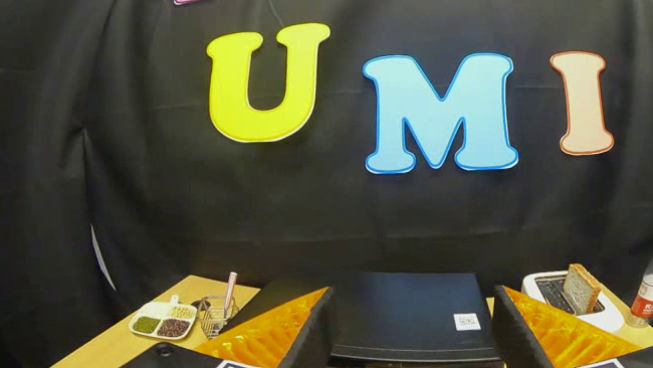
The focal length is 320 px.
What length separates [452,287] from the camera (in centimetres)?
42.6

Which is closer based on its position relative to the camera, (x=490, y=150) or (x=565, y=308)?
(x=565, y=308)

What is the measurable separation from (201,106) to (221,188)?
0.777ft

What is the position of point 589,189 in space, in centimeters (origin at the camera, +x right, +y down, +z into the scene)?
(63.7, 3.1, 60.6)

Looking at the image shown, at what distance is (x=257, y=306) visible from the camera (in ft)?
1.371

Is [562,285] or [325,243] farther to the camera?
[325,243]

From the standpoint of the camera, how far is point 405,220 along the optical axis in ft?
2.321

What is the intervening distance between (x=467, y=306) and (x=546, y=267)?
1.532 ft

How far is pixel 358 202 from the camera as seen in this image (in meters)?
0.722

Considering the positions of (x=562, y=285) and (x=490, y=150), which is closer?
(x=562, y=285)

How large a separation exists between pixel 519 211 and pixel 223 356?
74.4 cm

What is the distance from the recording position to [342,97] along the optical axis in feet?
2.301

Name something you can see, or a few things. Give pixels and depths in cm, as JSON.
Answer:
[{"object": "small square code sticker", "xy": [467, 321], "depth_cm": 33.1}, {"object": "closed toaster oven", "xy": [406, 354], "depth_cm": 28.7}]

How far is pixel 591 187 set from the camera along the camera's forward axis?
0.604 meters

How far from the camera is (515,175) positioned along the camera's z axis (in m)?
0.646

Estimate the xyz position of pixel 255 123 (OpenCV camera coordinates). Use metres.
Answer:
(-0.170, -0.154, 0.729)

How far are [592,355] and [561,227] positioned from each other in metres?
0.757

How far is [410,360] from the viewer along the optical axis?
0.276 meters
